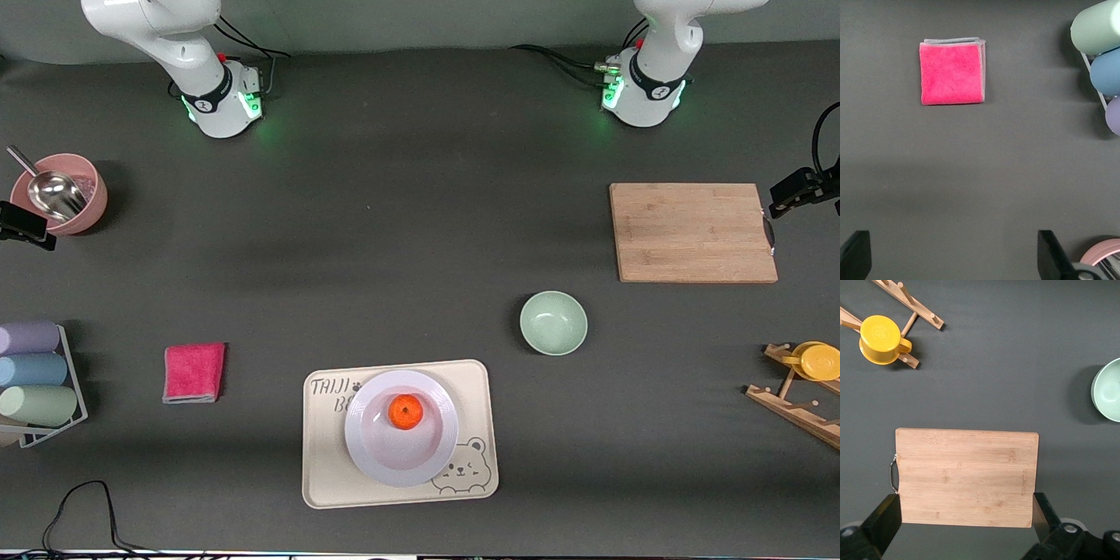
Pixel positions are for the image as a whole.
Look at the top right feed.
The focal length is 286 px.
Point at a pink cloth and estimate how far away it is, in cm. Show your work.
Pixel: (952, 72)
Edges: (952, 39), (954, 104)
Size in pixels = √((954 - 952)² + (104 - 39)²) = 65 px
Actual size ≈ 12.2 cm
Distance = focal length × actual size / size in pixels = 286 × 12.2 / 65 = 53.7 cm
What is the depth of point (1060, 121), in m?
0.556
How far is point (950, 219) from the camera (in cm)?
60.5
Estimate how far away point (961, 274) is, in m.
0.626
